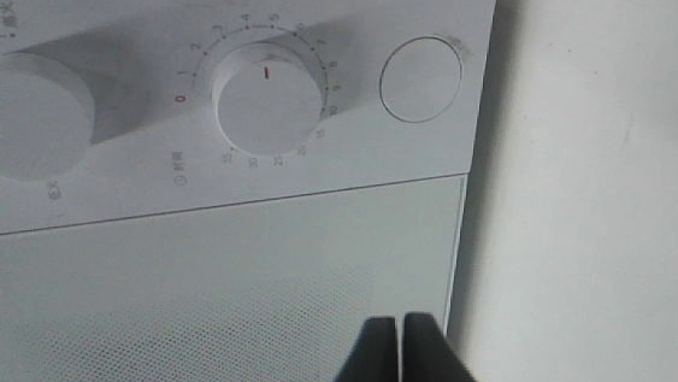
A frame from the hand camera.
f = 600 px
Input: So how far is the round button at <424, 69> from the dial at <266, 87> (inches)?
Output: 2.6 inches
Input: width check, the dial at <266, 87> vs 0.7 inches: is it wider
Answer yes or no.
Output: yes
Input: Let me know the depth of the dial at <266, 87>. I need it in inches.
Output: 8.0 inches
